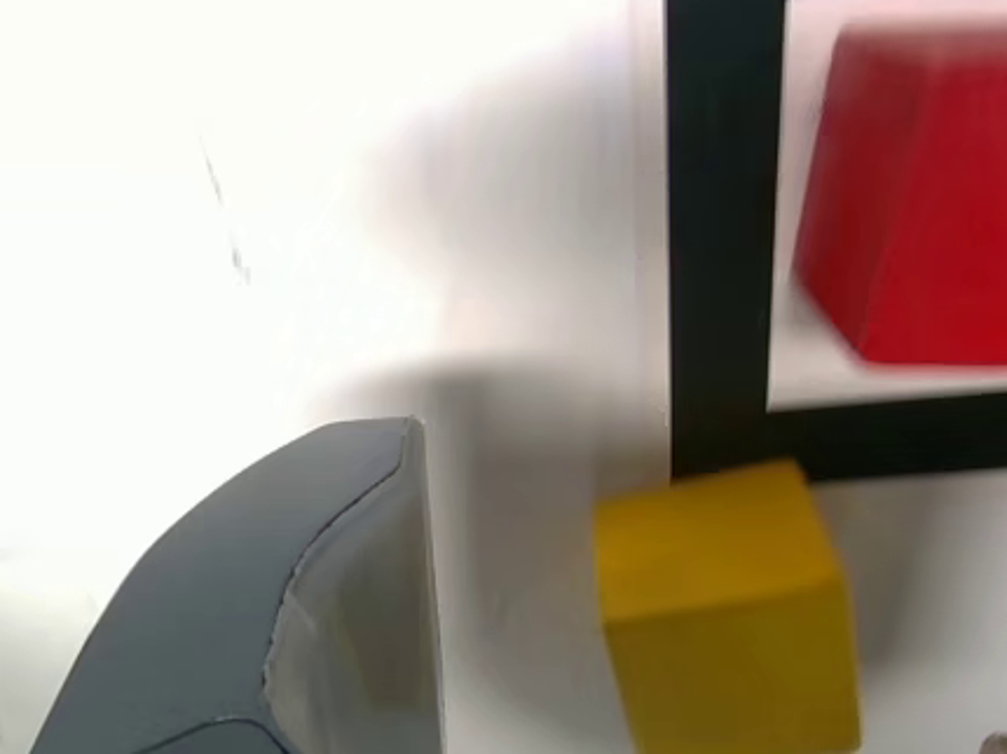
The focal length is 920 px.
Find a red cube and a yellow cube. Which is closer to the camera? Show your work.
Red cube: at (994, 195), depth: about 11.4 cm
Yellow cube: at (724, 617), depth: about 15.3 cm
Depths: 11.4 < 15.3
Closer: red cube
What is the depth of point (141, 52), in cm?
15.2
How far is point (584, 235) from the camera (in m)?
0.160
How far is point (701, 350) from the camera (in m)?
0.169
